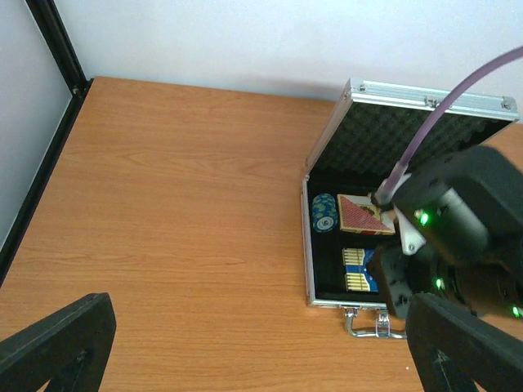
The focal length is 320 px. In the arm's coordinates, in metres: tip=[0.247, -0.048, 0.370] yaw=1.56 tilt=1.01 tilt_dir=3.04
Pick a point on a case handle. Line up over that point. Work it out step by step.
Case handle: at (382, 331)
Spot straight below the gripper: (219, 380)
Offset right in the image ≈ 0.221 m
Offset up in the image ≈ 0.061 m
Image right, in the arm's axes = (cos(yaw), sin(yaw)) = (cos(1.56), sin(1.56)) = (0.011, 1.000)
Image up, in the arm's axes = (-sin(yaw), cos(yaw)) = (-1.000, 0.011)
Move = offset right × image right + offset up × image up = 0.221 × (0.011, 1.000) + 0.061 × (-1.000, 0.011) = (-0.059, 0.222) m
Target = tip + move = (0.247, -0.048) + (-0.059, 0.222) = (0.188, 0.174) m
Distance to move = √((-0.059)² + 0.222²) = 0.230 m
Lined up to begin with (within 0.02 m)? 0.230 ≥ 0.02, so no
